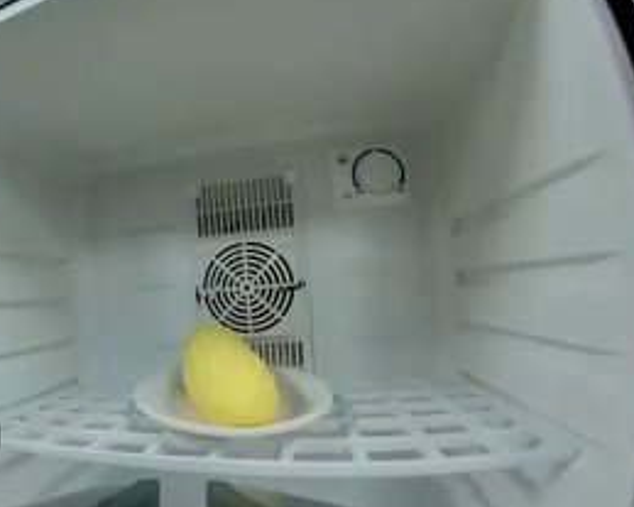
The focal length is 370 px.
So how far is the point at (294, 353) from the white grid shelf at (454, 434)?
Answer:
162 mm
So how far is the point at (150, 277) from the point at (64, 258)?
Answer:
86 mm
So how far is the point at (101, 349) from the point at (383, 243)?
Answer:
283 mm
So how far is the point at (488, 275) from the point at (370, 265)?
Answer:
99 mm
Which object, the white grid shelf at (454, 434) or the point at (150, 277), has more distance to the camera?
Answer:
The point at (150, 277)
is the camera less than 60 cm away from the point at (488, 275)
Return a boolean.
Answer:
True
